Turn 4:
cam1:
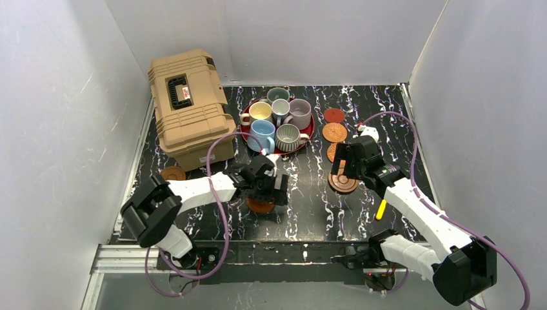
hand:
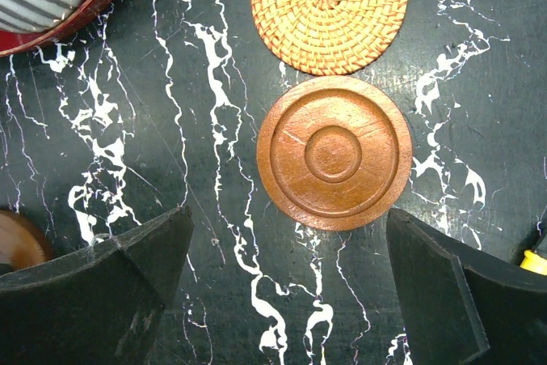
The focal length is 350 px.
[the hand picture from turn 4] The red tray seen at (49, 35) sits 229 mm from the gripper's fingertips.
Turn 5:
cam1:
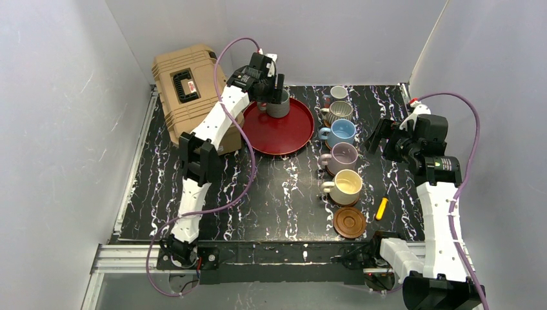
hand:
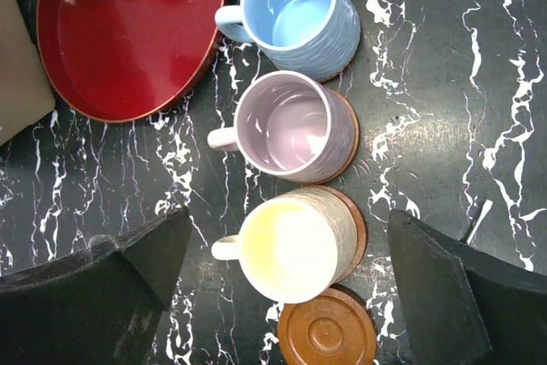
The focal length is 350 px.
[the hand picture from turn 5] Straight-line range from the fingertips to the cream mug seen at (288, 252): 188 mm.
